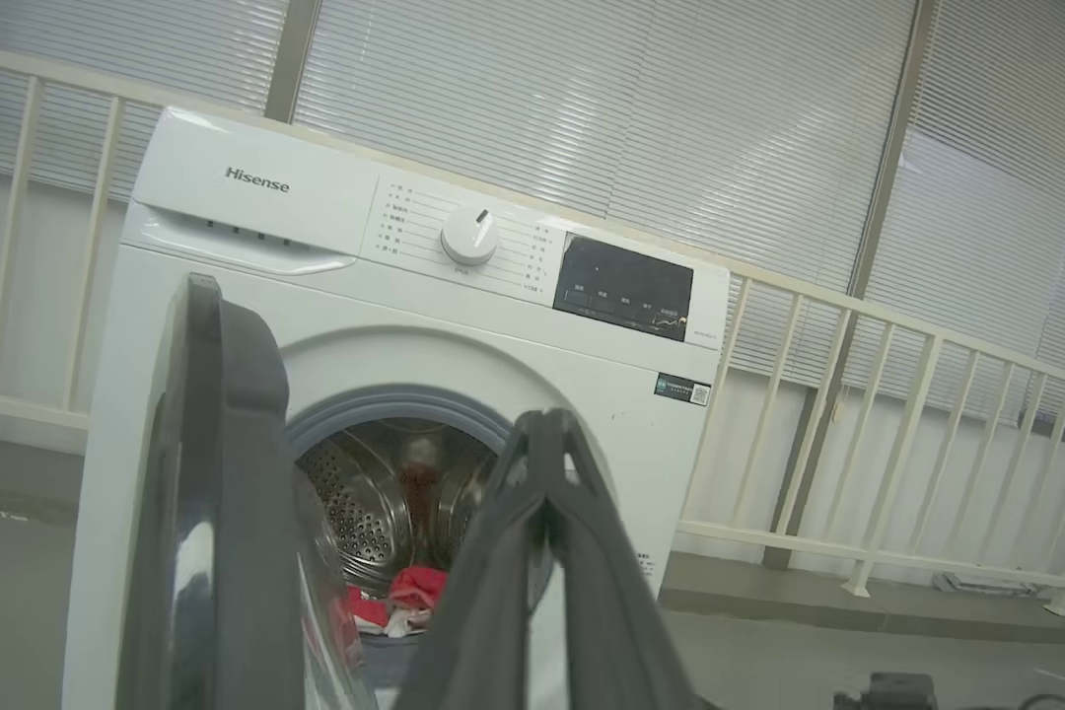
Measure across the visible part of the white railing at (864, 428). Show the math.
Physical size ~ 87.2 cm
Edges: (825, 555), (901, 314)
Apparent size = sqrt((901 - 825)**2 + (555 - 314)**2) = 253 px
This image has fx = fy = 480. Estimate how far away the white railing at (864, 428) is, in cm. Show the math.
Depth = focal length * physical size / apparent size = 480 * 87.2 / 253 = 165.4 cm
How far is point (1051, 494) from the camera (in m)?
1.791
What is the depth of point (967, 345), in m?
1.569
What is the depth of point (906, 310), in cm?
159.3
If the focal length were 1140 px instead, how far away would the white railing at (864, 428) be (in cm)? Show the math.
Depth = focal length * physical size / apparent size = 1140 * 87.2 / 253 = 392.9 cm
